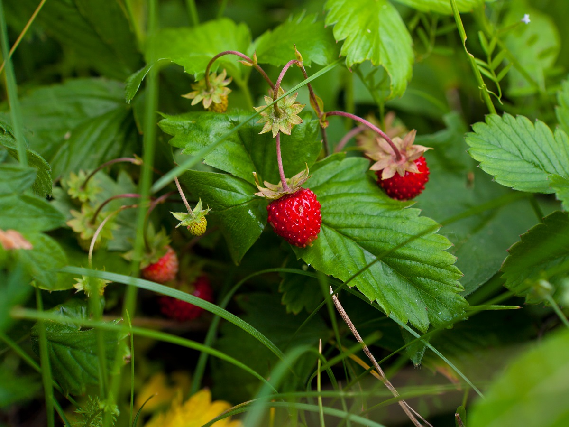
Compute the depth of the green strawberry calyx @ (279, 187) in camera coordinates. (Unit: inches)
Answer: 5.2 inches
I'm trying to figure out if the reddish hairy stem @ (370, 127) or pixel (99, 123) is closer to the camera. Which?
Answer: The reddish hairy stem @ (370, 127)
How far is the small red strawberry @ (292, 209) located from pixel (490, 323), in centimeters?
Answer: 6.9 centimeters
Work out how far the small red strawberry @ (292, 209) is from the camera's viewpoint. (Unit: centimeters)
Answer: 12.7 centimeters
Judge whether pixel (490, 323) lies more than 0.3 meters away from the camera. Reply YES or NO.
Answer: NO
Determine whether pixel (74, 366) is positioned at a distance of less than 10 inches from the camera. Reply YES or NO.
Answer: YES
